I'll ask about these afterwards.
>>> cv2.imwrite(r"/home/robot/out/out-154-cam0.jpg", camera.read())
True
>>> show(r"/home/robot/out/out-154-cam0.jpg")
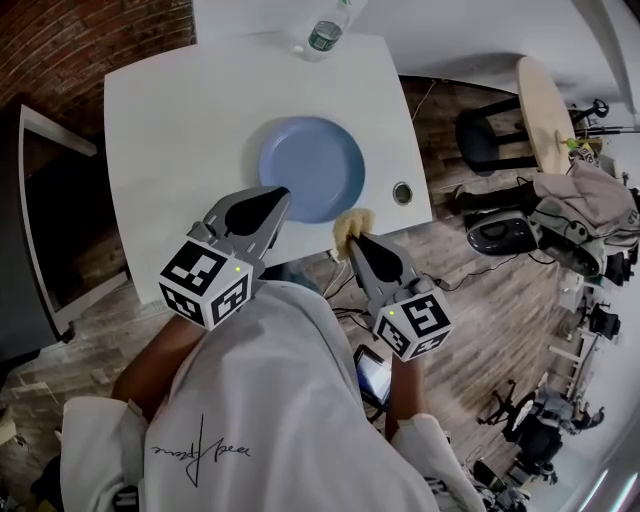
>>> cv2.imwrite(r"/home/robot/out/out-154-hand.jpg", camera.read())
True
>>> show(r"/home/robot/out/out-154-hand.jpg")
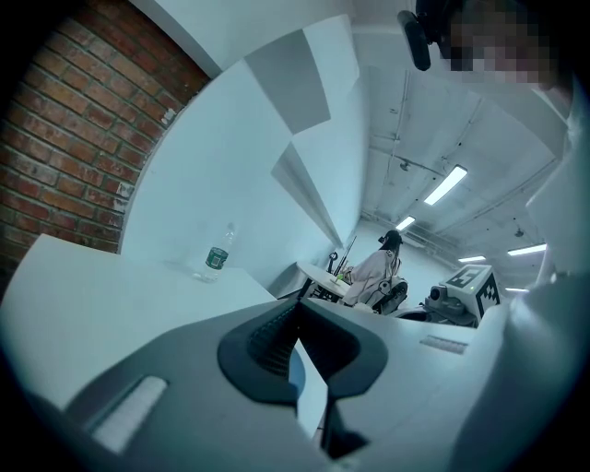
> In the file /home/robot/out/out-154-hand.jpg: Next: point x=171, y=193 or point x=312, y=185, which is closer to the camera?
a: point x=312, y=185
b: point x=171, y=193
b: point x=171, y=193
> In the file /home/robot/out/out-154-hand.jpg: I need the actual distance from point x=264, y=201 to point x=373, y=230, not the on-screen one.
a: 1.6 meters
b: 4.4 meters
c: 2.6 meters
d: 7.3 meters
b: 4.4 meters
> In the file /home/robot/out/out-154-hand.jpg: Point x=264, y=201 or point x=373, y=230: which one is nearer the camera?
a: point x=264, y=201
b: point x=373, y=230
a: point x=264, y=201
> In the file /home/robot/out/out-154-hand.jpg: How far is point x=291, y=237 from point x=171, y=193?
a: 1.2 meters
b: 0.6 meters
a: 1.2 meters
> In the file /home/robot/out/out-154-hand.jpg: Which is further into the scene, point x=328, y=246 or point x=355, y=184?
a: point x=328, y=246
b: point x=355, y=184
a: point x=328, y=246
